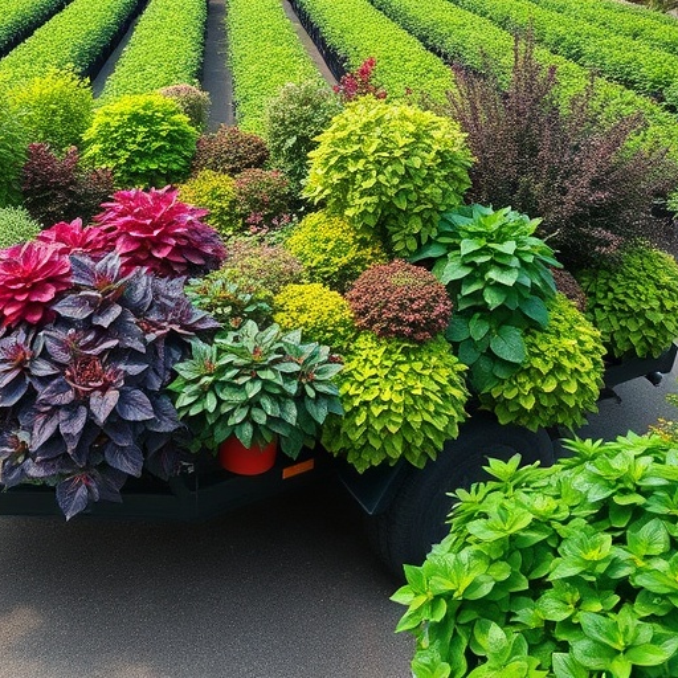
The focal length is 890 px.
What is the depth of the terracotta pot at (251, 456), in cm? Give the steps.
Edge pixels: (218, 455), (276, 460)
True span ≈ 26.8 cm
Apparent span = sqrt((276 - 218)^2 + (460 - 455)^2) = 58 px
Distance = focal length * true span / apparent span = 890 * 26.8 / 58 = 411.2 cm
